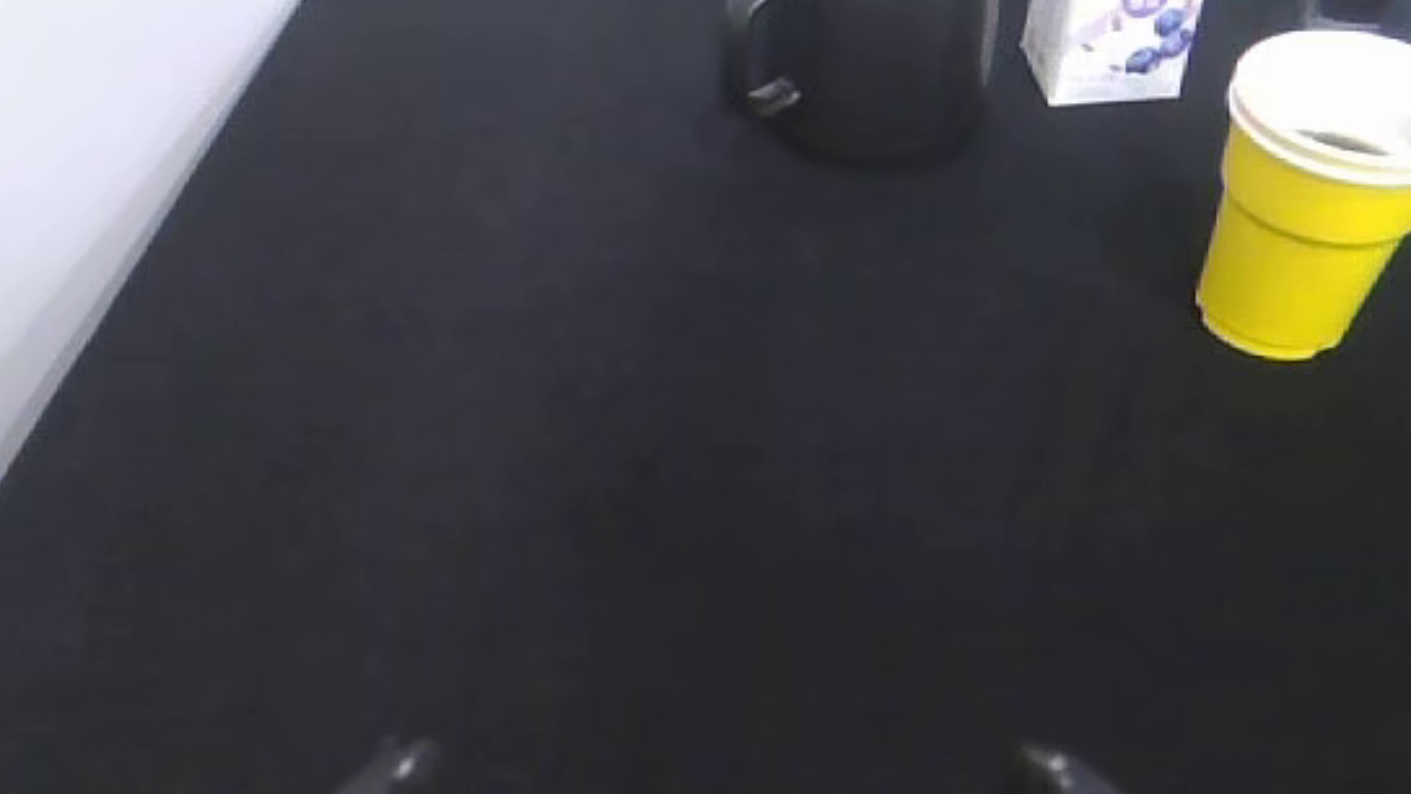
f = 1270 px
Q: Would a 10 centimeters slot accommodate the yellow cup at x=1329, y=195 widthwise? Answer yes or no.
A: yes
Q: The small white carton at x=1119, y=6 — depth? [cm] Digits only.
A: 50.2
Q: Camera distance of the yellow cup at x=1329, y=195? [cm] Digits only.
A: 37.1
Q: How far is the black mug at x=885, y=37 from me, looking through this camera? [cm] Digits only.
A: 46.8
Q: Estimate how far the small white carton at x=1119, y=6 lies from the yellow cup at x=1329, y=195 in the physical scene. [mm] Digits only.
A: 168
